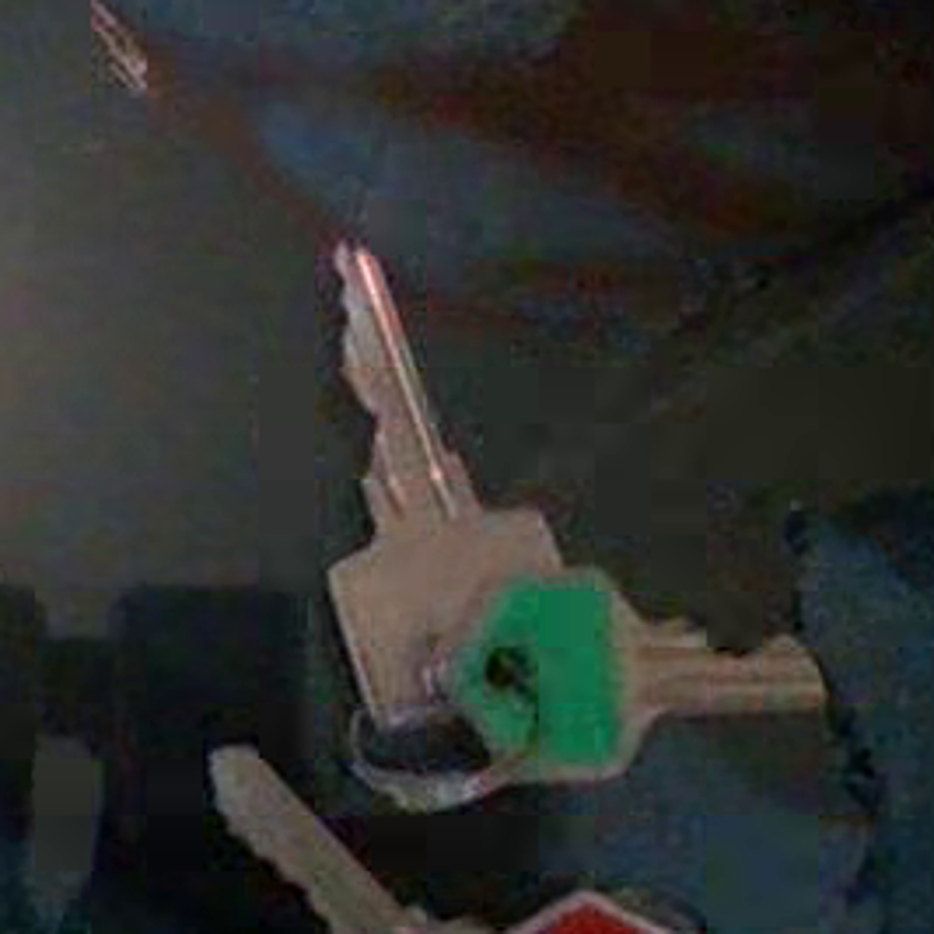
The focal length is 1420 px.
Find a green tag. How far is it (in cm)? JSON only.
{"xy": [543, 666], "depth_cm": 13.4}
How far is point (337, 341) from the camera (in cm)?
14.8
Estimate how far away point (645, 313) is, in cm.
15.0
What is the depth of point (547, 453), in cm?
14.5
